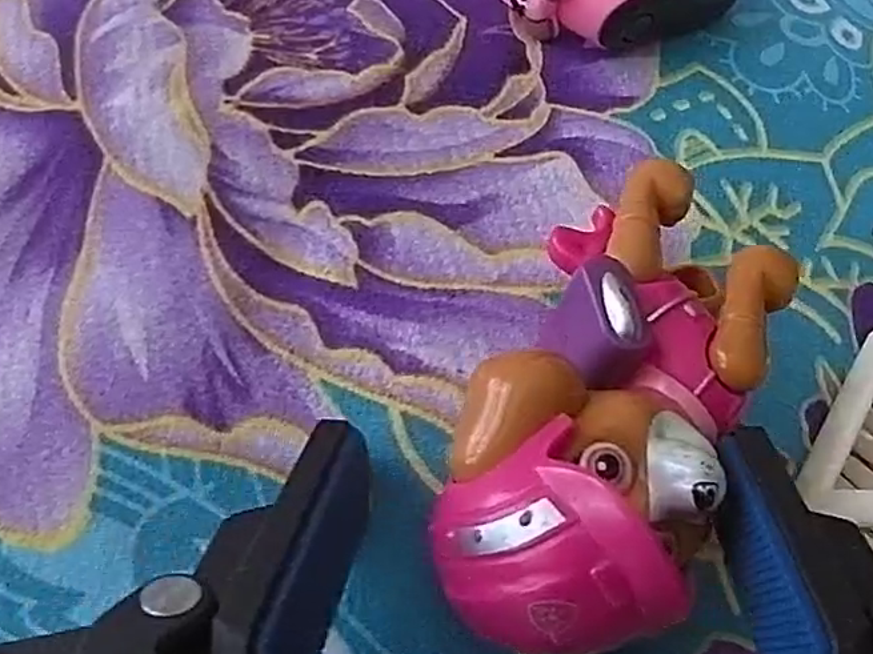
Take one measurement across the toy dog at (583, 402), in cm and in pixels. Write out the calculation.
True size ≈ 3.5 cm
Edge pixels: (477, 368), (715, 445)
Size in pixels = √((715 − 477)² + (445 − 368)²) = 250 px
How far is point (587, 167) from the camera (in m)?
0.165
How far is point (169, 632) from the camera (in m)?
0.068
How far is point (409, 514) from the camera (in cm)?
11.9
